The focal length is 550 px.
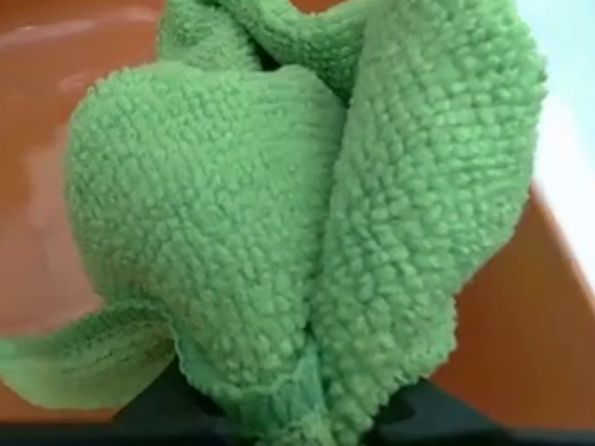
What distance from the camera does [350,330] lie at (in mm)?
72

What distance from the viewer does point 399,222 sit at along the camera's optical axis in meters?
0.07

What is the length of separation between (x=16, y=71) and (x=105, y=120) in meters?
0.18

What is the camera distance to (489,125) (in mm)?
74

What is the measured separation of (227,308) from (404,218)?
0.084 ft

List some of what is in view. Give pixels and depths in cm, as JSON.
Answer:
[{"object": "green towel", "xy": [305, 196], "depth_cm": 8.0}]

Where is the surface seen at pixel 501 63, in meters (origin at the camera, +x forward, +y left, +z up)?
(0.074, -0.026, 0.020)

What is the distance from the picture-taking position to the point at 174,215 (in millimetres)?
75

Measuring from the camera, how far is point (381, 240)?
7.3 cm

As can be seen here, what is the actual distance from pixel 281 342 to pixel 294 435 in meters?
0.01

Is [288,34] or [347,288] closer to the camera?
[347,288]

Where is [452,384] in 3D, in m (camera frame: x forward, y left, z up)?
(0.192, -0.050, -0.054)

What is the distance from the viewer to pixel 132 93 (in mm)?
81

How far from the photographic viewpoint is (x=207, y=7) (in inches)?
4.27

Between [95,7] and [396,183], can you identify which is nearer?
[396,183]

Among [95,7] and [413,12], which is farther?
[95,7]

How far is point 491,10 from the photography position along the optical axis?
73 millimetres

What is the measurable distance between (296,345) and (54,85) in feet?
0.68
